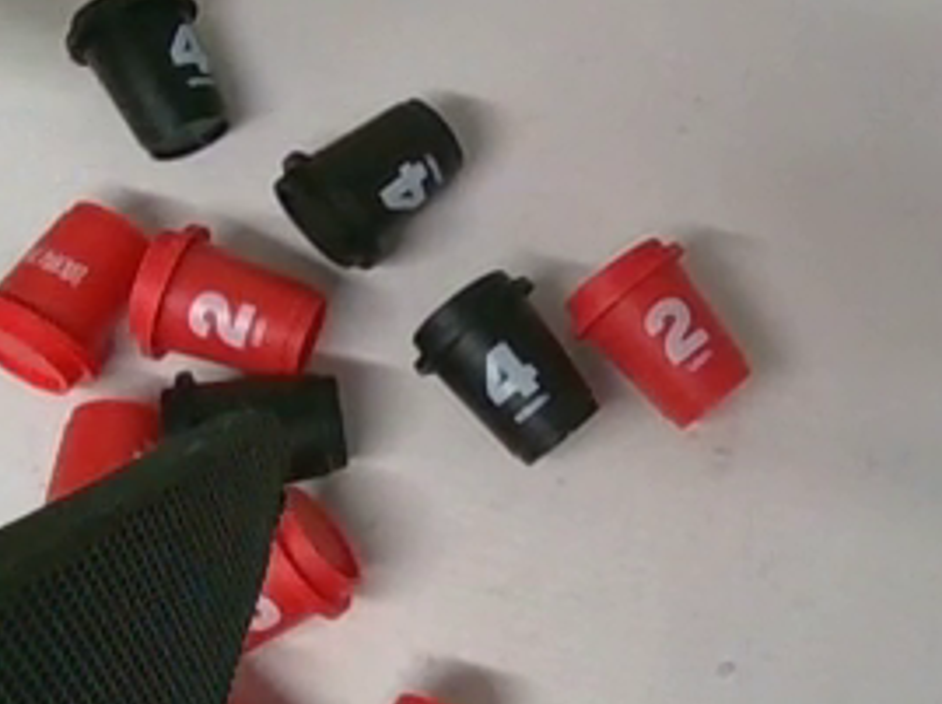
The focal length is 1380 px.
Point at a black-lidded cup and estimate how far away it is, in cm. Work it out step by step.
Pixel: (488, 344)
Edge pixels: (448, 301), (576, 429)
Apparent span = √((576 - 448)² + (429 - 301)²) = 181 px
Real span ≈ 4.4 cm
Depth = focal length × real span / apparent span = 1380 × 4.4 / 181 = 33.5 cm
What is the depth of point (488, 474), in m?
0.355
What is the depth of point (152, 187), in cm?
38.1
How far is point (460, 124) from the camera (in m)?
0.387
